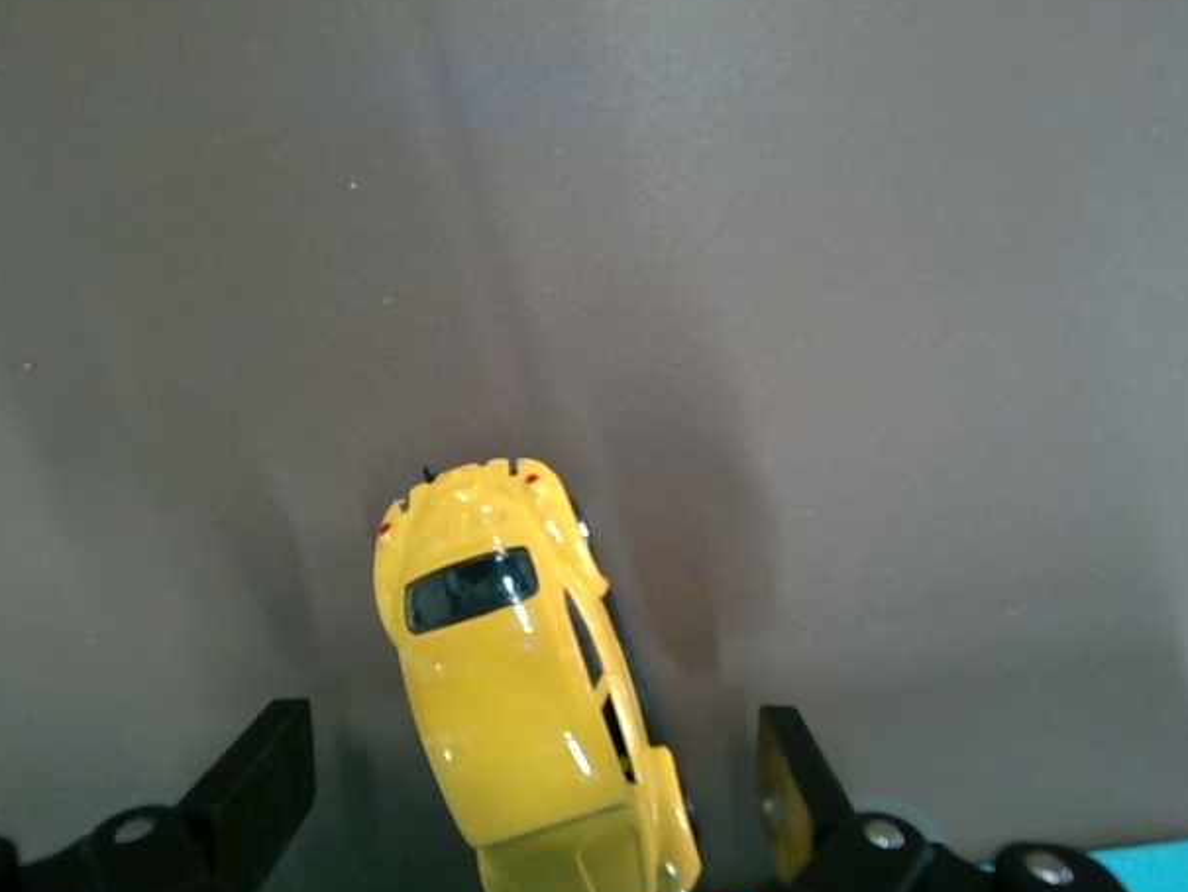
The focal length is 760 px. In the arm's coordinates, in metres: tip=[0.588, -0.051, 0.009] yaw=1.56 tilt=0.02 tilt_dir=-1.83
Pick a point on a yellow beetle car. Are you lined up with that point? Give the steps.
Yellow beetle car: pixel (558, 780)
Spot straight below the gripper: (541, 721)
Error right in the image: about 0.004 m
Error up in the image: about -0.001 m
Image right, in the arm's axes = (cos(yaw), sin(yaw)) = (cos(1.56), sin(1.56)) = (0.011, 1.000)
Image up, in the arm's axes = (-sin(yaw), cos(yaw)) = (-1.000, 0.011)
Move = error right * image right + error up * image up = 0.004 * (0.011, 1.000) + (-0.001) * (-1.000, 0.011) = (0.001, 0.004) m
Goal = tip + move = (0.588, -0.051) + (0.001, 0.004) = (0.589, -0.047) m
Length of the move = sqrt(0.001^2 + 0.004^2) = 0.004 m
Lined up (within 0.02 m)? 0.004 < 0.02, so yes
